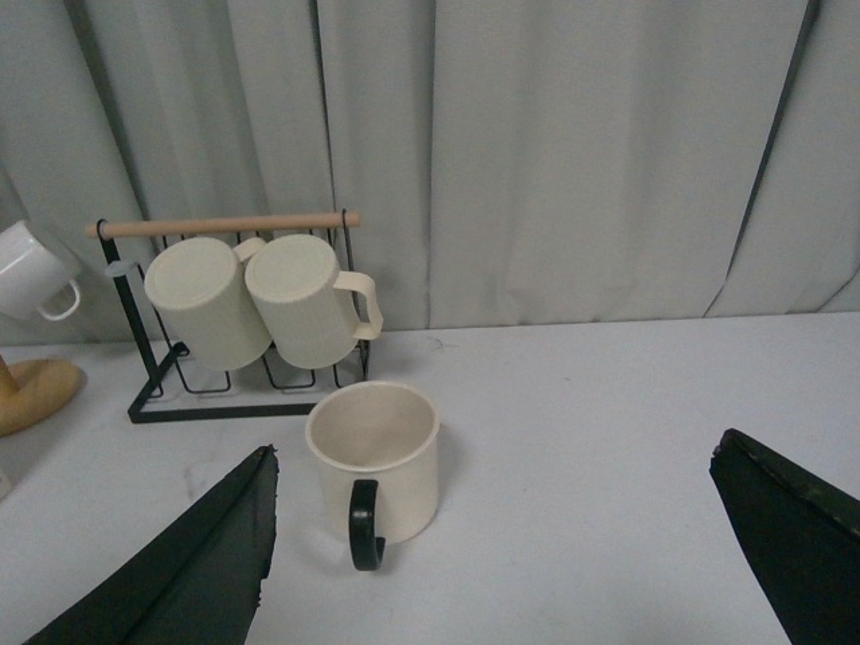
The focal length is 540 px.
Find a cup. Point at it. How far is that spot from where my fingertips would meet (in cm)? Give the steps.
Where the fingertips would meet: at (473, 449), depth ≈ 10.0 cm
Cup: at (371, 430), depth ≈ 43.9 cm
Ahead = object depth − fingertip depth = 43.9 − 10.0 = 33.9 cm
Right of the fingertips ≈ -5.7 cm
Down from the fingertips ≈ 6.1 cm
Straight-line distance = √(ahead² + right² + down²) = √(33.9² + (-5.7)² + 6.1²) = 34.9 cm
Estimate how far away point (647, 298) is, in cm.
63.2
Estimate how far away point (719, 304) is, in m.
0.638
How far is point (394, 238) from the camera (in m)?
0.563
